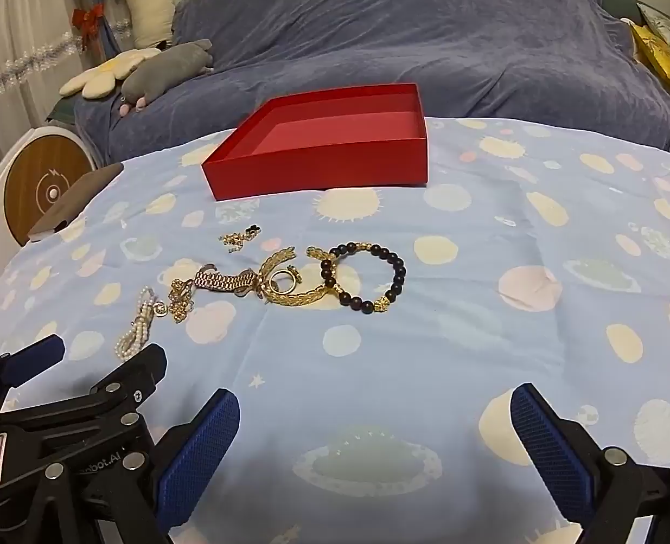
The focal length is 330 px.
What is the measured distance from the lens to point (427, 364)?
185 millimetres

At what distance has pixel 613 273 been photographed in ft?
0.667

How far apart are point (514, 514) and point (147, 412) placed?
0.750 ft

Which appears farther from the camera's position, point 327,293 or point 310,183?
point 310,183

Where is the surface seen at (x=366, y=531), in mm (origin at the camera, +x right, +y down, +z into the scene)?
(11, 123, 123)

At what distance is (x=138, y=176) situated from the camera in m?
0.495

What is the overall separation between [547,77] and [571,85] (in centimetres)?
7.9

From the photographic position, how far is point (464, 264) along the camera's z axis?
9.35 inches

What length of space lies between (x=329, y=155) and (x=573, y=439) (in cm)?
30.0

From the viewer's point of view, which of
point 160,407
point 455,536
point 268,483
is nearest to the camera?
point 455,536

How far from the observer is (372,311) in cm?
21.9

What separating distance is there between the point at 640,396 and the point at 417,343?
15.7 centimetres

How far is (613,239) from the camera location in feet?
0.754

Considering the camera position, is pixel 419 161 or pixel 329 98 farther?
pixel 329 98

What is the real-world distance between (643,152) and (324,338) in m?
0.578

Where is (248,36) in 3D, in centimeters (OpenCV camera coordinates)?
(-41.7, -104.9, 118.3)

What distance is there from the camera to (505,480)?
12.7 cm

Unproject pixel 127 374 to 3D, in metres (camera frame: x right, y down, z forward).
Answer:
(-0.091, 0.042, 0.119)

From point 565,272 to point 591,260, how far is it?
0.117 feet

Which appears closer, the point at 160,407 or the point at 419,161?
the point at 160,407

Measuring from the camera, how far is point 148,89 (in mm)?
1008

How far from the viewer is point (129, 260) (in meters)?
0.317

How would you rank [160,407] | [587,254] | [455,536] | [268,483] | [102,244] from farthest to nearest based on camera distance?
[102,244], [587,254], [160,407], [268,483], [455,536]
